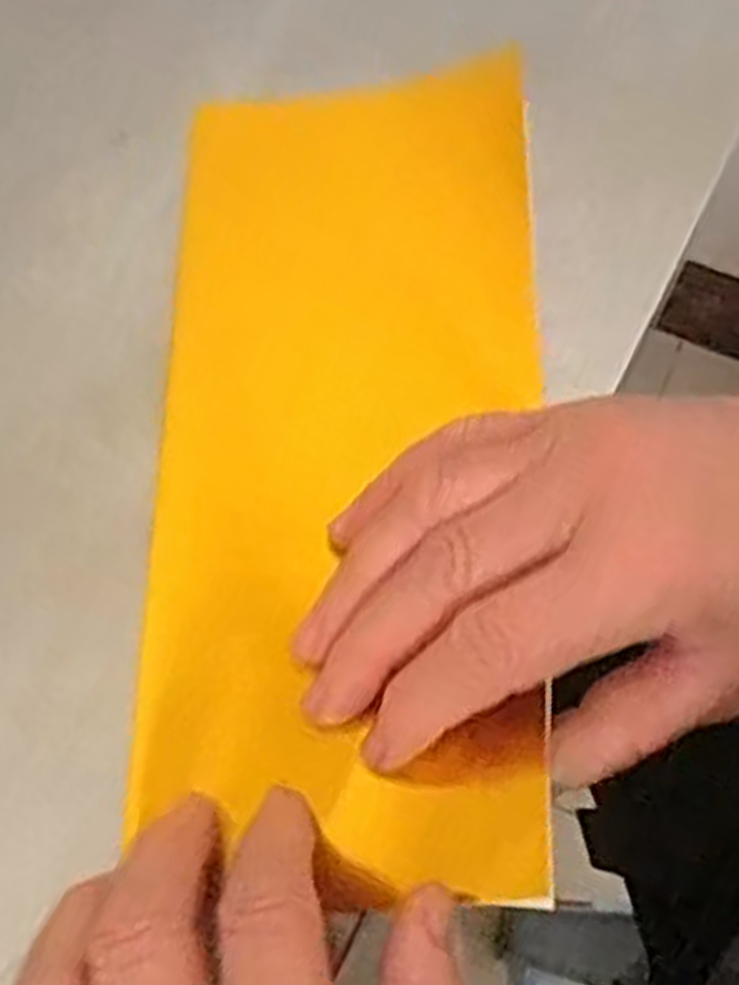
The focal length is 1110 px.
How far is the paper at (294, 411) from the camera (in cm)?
31.1
